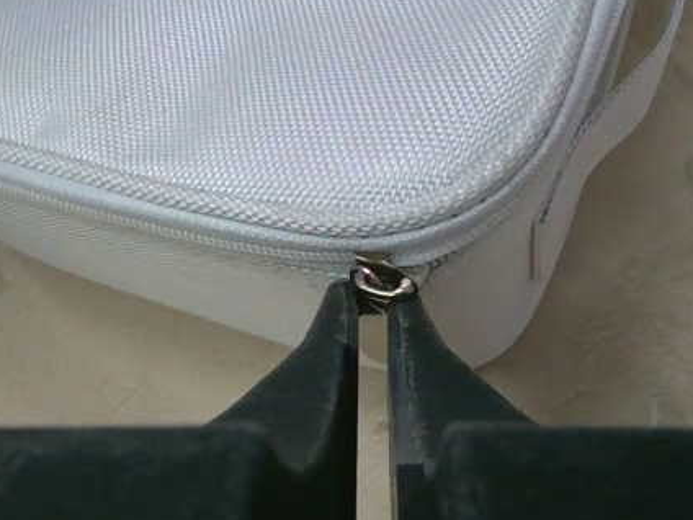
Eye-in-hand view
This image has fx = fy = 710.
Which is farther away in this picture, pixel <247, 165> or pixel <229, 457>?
Pixel <247, 165>.
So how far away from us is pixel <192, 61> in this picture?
16.2cm.
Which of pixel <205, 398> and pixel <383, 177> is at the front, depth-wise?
Pixel <383, 177>.
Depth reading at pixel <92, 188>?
15.6cm.
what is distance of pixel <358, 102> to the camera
14.2cm.
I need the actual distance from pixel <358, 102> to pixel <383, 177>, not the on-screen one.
2.0cm.
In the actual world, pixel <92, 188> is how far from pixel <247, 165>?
3.8cm.
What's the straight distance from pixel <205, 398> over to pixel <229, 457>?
19.9cm.
